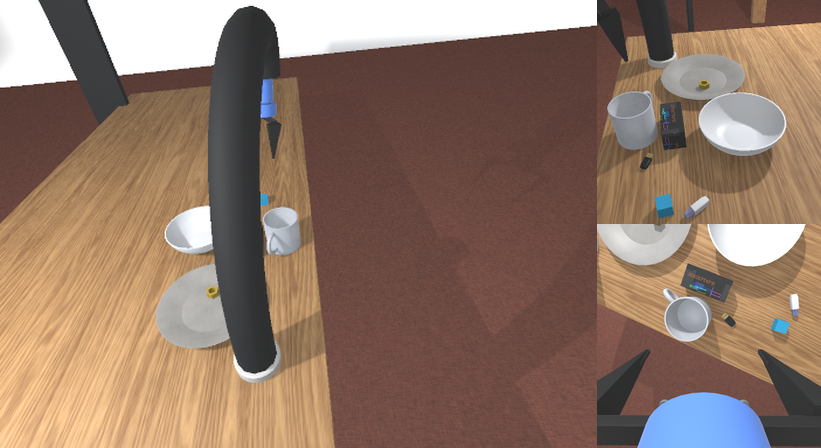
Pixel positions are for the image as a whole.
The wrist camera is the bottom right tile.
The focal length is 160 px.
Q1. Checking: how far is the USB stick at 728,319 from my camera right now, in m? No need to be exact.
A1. Approximately 0.38 m

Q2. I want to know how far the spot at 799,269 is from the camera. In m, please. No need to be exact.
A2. Approximately 0.35 m

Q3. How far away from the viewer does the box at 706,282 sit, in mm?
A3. Approximately 331 mm

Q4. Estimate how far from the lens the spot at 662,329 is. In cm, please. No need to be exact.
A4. Approximately 41 cm

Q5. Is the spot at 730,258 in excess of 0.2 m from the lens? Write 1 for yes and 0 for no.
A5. 1

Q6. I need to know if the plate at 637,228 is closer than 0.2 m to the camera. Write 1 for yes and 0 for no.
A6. 0

